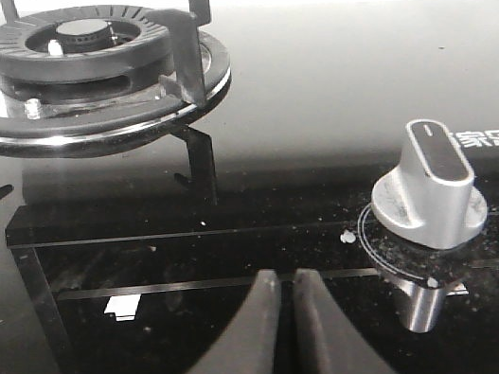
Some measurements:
(1) Suppose two copies of the silver knob slid sideways at the same speed in opposite directions. Which way, right or left, is the one that exits the photo last going?
Solution: left
(2) Calling sorted(objects, key=lambda o: o.y) on pixel coordinates with y pointing down, which is last, the silver knob or the burner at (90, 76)?
Solution: the silver knob
(3) After releasing the silver knob, which way in the camera image should the wrist move to get to the burner, left or right?
Solution: left
(4) Suppose the silver knob and the burner were aligned directly in front of the lens, one behind the other. Which would hide the other, the silver knob or the burner?
Solution: the silver knob
(5) Is the sign of range_to(the burner) minus range_to(the silver knob) positive or negative?
Solution: positive
(6) If this photo were mirrored left to right, would the burner end up on the left half?
Solution: no
